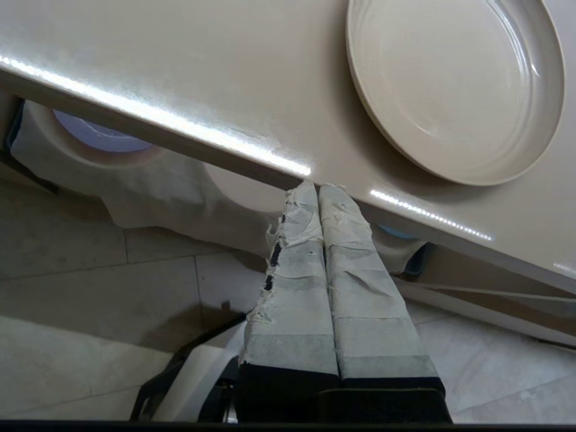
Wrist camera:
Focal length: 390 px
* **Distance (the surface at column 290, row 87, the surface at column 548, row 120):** 21.7 cm
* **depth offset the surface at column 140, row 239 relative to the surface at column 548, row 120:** 77.0 cm
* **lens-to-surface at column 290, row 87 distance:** 27.4 cm
